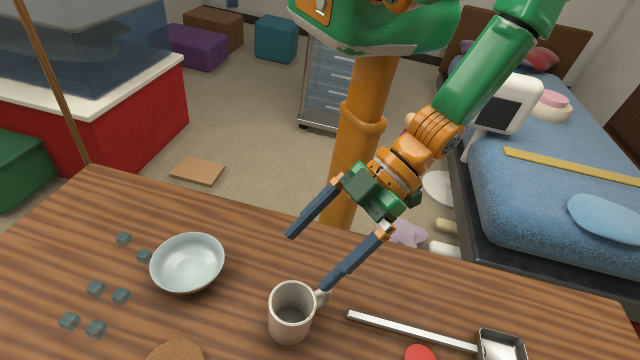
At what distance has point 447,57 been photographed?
2.786m

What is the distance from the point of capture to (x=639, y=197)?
1485 millimetres

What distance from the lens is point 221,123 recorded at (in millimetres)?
2237

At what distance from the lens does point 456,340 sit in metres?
0.496

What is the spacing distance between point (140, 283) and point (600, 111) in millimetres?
3943

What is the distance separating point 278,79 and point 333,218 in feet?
6.619

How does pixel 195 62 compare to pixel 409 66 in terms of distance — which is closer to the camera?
pixel 195 62

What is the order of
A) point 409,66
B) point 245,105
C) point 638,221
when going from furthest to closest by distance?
point 409,66 → point 245,105 → point 638,221

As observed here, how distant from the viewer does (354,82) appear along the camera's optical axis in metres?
0.876

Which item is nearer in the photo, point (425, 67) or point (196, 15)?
point (196, 15)

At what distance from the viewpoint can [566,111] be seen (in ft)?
6.261

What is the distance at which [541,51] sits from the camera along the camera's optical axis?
99.56 inches

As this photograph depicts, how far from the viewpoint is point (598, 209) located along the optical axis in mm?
1309

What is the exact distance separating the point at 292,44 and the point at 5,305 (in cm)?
294.1

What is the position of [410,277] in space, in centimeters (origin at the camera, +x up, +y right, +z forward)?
(-17.6, 16.3, 58.2)

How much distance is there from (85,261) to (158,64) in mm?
1539

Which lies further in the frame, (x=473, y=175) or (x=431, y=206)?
(x=431, y=206)

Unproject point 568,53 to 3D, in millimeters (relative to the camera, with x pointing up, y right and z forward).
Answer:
(1012, 1987, 2578)

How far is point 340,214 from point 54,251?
0.795m

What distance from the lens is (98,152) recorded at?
1486 mm

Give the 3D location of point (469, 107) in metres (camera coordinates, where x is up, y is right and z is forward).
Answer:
(0.081, 0.166, 0.359)

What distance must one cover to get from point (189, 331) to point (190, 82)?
2.509m

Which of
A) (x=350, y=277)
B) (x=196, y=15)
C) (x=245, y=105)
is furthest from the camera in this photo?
(x=196, y=15)
